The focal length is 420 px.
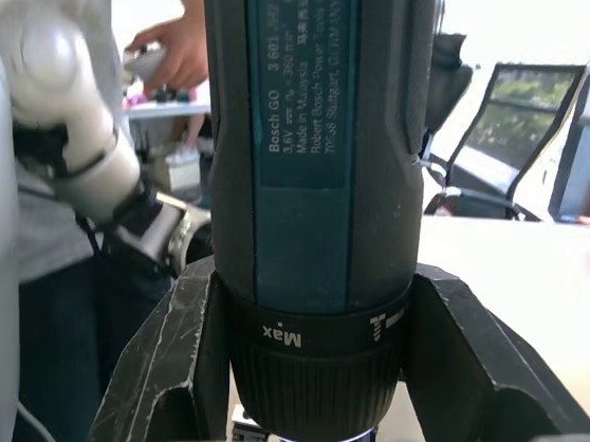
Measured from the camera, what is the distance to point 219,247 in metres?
0.074

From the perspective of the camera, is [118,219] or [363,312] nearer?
[363,312]

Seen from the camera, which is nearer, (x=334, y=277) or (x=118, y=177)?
(x=334, y=277)

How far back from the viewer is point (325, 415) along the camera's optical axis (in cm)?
8.1

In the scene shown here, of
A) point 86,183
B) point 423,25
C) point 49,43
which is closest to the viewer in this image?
point 423,25

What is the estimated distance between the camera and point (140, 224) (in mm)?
336

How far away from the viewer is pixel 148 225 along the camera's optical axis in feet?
1.124

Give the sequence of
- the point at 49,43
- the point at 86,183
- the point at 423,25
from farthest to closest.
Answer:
the point at 86,183 → the point at 49,43 → the point at 423,25

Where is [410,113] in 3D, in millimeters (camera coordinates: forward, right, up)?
(64, 18, 16)

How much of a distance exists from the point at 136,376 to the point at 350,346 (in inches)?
1.39

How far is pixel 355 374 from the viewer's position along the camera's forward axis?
7.6 cm

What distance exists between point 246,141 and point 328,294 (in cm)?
2.8

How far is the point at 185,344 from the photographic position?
0.061 metres

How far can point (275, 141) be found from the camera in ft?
0.202

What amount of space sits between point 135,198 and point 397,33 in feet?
0.989

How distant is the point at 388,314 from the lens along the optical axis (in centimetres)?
7.4

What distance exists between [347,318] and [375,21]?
4.6cm

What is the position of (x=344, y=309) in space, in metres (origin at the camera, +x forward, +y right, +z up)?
(0.069, 0.008, -0.015)

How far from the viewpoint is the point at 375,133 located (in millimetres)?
62

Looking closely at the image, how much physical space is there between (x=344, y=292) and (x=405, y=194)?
1.9 centimetres

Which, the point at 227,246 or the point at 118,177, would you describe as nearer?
the point at 227,246

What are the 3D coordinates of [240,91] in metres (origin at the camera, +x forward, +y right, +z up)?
(0.061, -0.008, 0.019)
